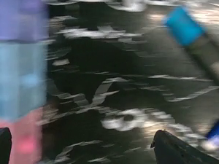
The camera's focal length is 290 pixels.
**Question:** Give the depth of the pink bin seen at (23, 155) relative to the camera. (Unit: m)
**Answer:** The pink bin seen at (23, 155) sits about 0.294 m away.

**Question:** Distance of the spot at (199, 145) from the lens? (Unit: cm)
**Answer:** The depth is 31.5 cm.

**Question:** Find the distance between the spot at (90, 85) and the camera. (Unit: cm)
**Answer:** The spot at (90, 85) sits about 32.4 cm away.

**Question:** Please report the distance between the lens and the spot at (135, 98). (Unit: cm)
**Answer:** About 32.0 cm from the camera.

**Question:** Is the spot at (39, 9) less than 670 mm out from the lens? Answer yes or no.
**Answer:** yes

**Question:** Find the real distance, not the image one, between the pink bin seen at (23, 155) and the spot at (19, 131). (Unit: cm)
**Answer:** The distance is about 3.4 cm.

